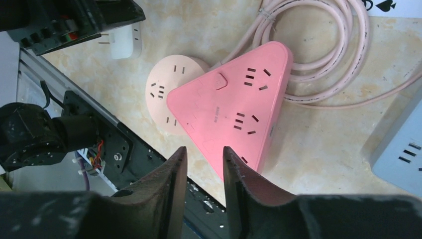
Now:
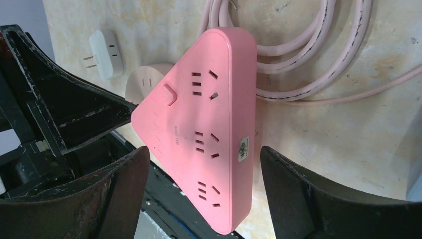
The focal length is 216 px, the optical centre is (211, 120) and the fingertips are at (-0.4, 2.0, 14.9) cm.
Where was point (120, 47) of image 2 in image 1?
[142, 32]
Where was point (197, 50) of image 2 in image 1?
[258, 53]
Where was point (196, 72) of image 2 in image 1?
[252, 69]
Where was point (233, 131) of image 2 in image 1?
[273, 114]
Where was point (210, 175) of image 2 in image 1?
[242, 147]
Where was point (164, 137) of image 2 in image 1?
[202, 115]
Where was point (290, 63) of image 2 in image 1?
[310, 77]
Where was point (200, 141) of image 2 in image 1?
[240, 120]
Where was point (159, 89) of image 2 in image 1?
[212, 75]
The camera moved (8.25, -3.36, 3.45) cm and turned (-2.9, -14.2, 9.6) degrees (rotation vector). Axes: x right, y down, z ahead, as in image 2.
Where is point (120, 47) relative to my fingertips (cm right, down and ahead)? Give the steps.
Same point in image 1: (142, 32)
Lens distortion: small
Corrected for the turn = (142, 32) rotated by (2.9, 14.2, -9.6) degrees = (183, 32)
Disparity in x = 183 - 120 = 63 px
Pixels from centre = 183 - 211 = -28 px
Depth = (focal length · move right - pixels from centre · move ahead) / disparity = (216 · 8.25 - (-28) · 3.45) / 63 = (1782 - (-96.6)) / 63 = 1878.6 / 63 = 29.8 cm
Right of the camera ≈ -12.6 cm
Down from the camera ≈ -10.3 cm
From the fingertips = (right, down, depth) - fingertips = (-12.6, -10.3, 29.8) - (-0.4, 2.0, 14.9) = (-12.2, -12.3, 14.9) cm
Between the fingers? no
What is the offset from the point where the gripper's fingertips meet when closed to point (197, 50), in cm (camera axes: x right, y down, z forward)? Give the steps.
Same point in image 1: (258, 53)
Lens distortion: small
Corrected for the turn = (258, 53) rotated by (2.9, 14.2, -9.6) degrees = (305, 22)
Disparity in x = 305 - 197 = 108 px
Pixels from centre = 305 - 211 = 94 px
Depth = (focal length · move right - pixels from centre · move ahead) / disparity = (216 · 8.25 - 94 · 3.45) / 108 = (1782 - 324.3) / 108 = 1457.7 / 108 = 13.5 cm
Right of the camera = (x - centre x) · depth / focal length = (197 - 211) · 13.5 / 216 = -0.9 cm
Down from the camera = (y - centre y) · depth / focal length = (50 - 120) · 13.5 / 216 = -4.4 cm
From the fingertips = (right, down, depth) - fingertips = (-0.9, -4.4, 13.5) - (-0.4, 2.0, 14.9) = (-0.5, -6.4, -1.4) cm
Between the fingers? no
